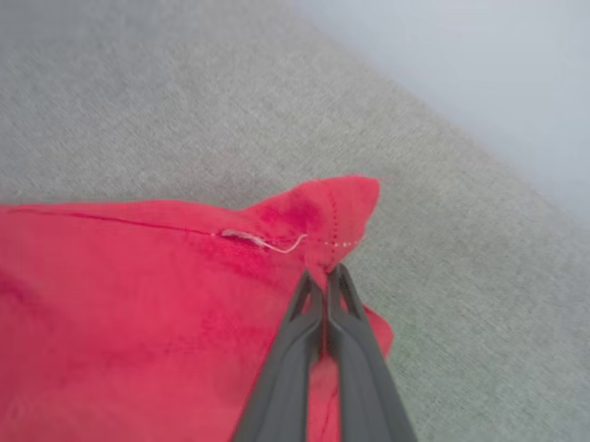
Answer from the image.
Is the camera more than 29 centimeters away from the spot at (107, 173)? (yes/no)
no
Estimate the camera's range to the spot at (507, 207). Answer in centimetres. Digits only.
18.4
Does the spot at (431, 271) fall at a range of less than 42 centimeters from the camera? (yes/no)
yes
How far is it from the spot at (431, 271) over to the spot at (507, 207) in centimetres? Digits only.
6.5
What's the distance to the spot at (472, 164) from the camera position in centimetres? Digits only.
18.4
Please determine how far apart the spot at (7, 301) and the spot at (107, 173) are. Answer in centimetres. Digits only.
9.2
